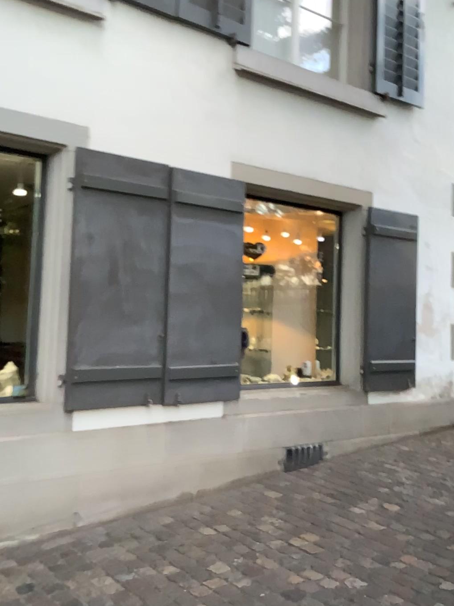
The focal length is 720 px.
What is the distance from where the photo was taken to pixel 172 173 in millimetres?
4354

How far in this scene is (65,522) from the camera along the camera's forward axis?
3.96m

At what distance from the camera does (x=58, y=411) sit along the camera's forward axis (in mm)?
3929

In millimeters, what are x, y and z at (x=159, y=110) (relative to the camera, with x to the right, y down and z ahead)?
(-415, -1180, 4351)

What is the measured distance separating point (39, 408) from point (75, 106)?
1.66 metres

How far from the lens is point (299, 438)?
5.04 meters

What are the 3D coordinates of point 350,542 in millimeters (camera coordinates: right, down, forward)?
(630, 1218, 3728)

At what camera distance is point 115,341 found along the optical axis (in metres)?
4.12

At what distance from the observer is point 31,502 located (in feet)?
12.6

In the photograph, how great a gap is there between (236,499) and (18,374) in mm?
1475

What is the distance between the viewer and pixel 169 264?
4.35m

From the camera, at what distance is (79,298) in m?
4.01

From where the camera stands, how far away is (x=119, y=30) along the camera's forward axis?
416 centimetres

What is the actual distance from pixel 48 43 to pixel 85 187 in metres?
0.80

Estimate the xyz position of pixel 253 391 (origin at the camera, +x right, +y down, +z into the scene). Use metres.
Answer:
(0.18, 0.61, 5.02)

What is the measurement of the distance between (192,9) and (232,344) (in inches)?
85.0

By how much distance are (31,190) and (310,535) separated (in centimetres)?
243
